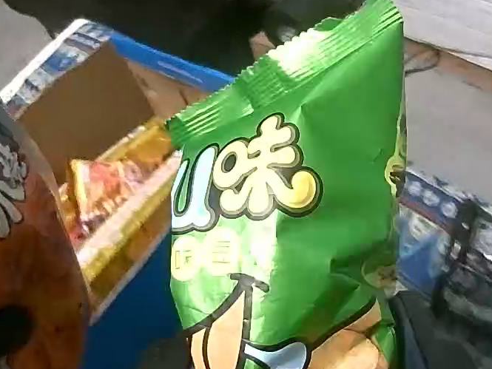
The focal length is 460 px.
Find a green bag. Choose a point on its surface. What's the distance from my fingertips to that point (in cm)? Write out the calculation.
Where the fingertips would meet: pixel (309, 315), depth ≈ 12.9 cm
Green bag: pixel (294, 160), depth ≈ 9.0 cm
Forward = object depth - fingertip depth = 9.0 - 12.9 = -3.9 cm
Right of the fingertips ≈ -0.3 cm
Down from the fingertips ≈ -4.2 cm
Straight-line distance = √(forward² + right² + down²) = √((-3.9)² + (-0.3)² + (-4.2)²) = 5.7 cm
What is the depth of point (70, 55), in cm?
56.2
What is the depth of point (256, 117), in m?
0.098
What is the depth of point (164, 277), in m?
0.264
